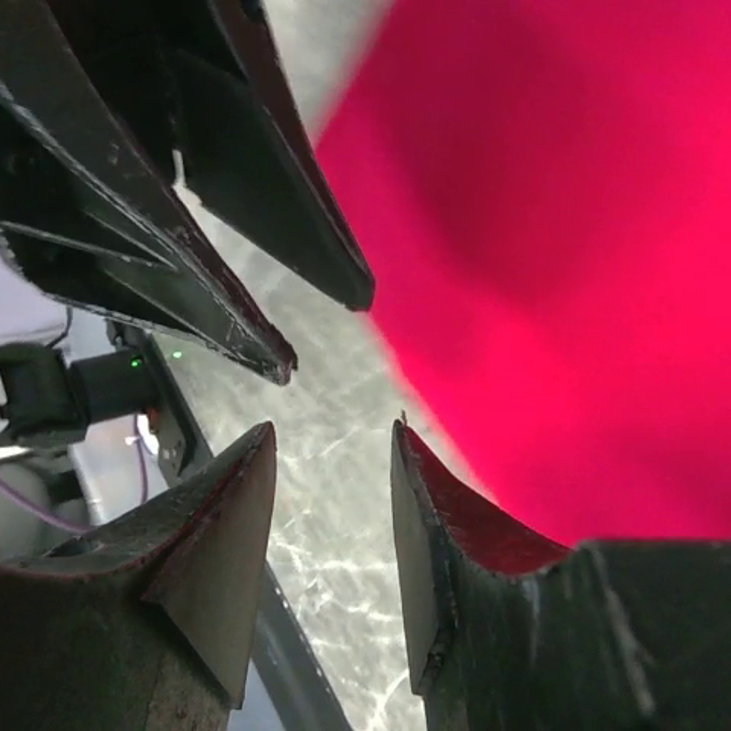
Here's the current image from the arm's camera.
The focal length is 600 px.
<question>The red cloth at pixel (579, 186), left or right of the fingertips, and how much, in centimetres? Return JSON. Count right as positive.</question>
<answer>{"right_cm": 7.4}</answer>
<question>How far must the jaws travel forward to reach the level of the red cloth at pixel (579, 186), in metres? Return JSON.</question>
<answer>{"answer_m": 0.078}</answer>
